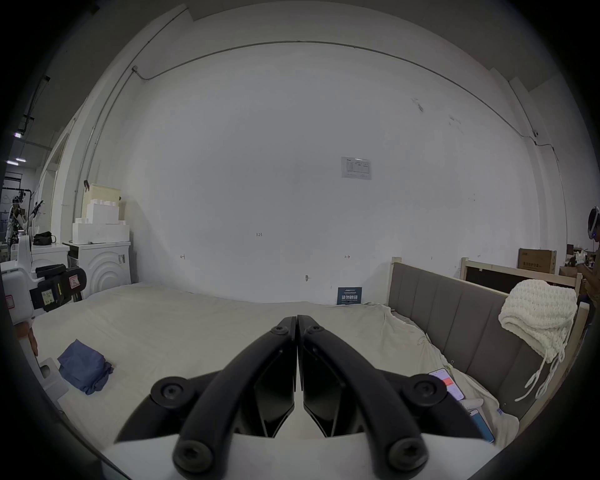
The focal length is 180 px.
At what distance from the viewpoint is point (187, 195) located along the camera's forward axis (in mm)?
1208

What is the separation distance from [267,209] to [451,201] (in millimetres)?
1560

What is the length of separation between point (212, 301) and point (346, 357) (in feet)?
3.974

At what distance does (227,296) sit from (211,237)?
1.488 ft

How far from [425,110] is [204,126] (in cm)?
208.7

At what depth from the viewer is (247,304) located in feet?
3.566

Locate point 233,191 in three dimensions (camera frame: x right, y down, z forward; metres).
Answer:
(-0.486, -0.360, 1.203)

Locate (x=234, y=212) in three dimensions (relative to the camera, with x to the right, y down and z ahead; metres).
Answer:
(-0.472, -0.202, 1.206)

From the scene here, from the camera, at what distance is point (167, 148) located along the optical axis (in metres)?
1.201

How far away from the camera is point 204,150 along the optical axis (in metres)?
1.197

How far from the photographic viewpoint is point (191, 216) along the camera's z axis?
3.974ft

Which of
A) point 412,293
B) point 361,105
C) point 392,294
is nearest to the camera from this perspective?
point 412,293

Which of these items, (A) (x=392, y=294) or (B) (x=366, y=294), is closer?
(A) (x=392, y=294)

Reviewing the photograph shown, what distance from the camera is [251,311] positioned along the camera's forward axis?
3.240 ft

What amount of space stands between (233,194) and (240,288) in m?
0.684

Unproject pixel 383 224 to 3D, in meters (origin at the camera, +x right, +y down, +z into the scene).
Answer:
(0.603, -0.116, 1.189)

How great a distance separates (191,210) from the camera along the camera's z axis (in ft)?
3.971

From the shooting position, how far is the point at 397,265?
104.0 cm

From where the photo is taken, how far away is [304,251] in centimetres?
120.5

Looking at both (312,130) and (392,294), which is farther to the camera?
(312,130)

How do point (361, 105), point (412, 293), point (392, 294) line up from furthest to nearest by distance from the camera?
point (361, 105) > point (392, 294) > point (412, 293)

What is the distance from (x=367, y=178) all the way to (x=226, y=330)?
51.10 inches
